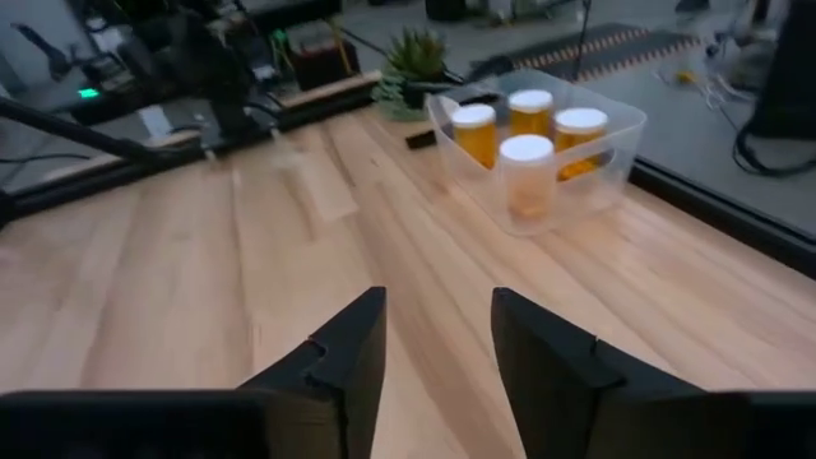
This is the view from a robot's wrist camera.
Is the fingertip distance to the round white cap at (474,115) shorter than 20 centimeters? No.
